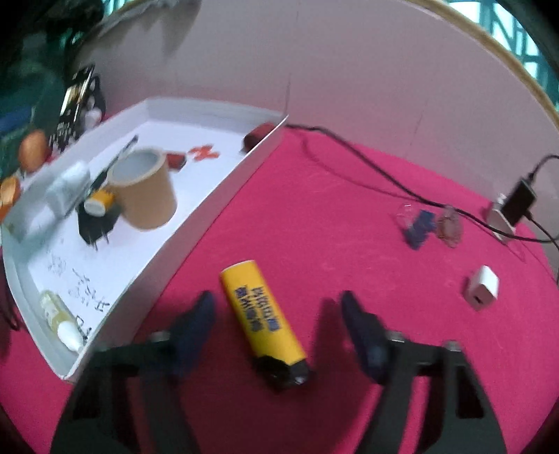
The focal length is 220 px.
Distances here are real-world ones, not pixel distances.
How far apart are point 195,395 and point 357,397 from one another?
87 millimetres

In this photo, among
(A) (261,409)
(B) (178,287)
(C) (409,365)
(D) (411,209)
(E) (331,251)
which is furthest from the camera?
(D) (411,209)

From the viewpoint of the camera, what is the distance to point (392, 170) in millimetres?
247

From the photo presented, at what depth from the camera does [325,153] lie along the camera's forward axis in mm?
249

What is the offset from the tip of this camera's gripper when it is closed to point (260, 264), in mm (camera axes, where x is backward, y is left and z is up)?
(-12, 12, 17)

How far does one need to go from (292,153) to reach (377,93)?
0.153 metres

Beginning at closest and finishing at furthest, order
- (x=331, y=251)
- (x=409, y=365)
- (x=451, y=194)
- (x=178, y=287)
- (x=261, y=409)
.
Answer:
(x=409, y=365), (x=261, y=409), (x=178, y=287), (x=331, y=251), (x=451, y=194)

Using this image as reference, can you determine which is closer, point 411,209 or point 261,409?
point 261,409

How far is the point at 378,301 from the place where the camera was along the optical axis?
0.129 m

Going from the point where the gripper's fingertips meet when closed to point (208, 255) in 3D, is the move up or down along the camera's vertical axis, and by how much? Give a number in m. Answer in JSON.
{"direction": "up", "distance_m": 0.023}

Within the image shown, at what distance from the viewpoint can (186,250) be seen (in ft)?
0.423

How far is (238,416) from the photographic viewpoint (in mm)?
80

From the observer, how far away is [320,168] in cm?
22.4

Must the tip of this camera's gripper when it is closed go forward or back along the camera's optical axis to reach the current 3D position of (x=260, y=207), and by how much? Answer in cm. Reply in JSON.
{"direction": "forward", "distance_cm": 4.7}

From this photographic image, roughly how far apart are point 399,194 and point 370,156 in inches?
3.29

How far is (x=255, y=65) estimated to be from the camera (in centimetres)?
23.3

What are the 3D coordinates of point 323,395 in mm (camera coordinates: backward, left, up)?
(-90, -25, -86)

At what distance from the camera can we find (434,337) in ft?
0.362

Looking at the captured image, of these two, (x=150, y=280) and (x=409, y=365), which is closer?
(x=409, y=365)

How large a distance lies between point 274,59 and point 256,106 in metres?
0.081

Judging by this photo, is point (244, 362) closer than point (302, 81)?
Yes

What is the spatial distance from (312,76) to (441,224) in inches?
9.54

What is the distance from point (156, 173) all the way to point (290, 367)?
13.9cm

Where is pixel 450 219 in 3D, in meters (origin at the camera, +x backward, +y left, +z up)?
(-0.158, -0.166, 0.016)

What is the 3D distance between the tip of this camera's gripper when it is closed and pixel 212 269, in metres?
0.046

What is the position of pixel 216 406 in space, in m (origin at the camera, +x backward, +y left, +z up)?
(-0.082, 0.031, -0.088)

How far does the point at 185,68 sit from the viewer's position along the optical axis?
0.246 metres
